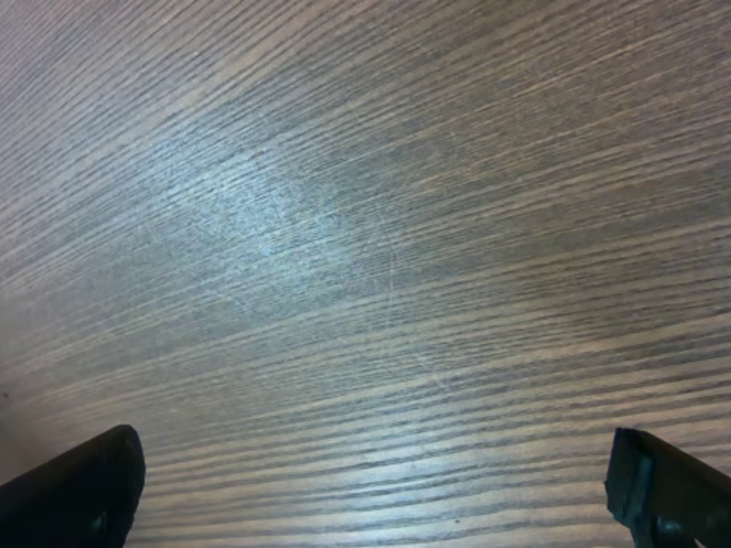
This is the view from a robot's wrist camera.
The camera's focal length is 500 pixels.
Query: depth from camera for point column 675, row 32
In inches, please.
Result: It's 4.7 inches away.
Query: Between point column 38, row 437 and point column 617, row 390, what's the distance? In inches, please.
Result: Just about 12.1 inches.
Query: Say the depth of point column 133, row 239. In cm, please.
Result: Looks like 21.8 centimeters.
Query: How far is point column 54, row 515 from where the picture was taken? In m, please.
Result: Its depth is about 0.071 meters.
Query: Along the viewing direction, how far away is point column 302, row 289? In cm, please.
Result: 18.7 centimeters.
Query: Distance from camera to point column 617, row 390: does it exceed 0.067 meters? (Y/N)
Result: Y
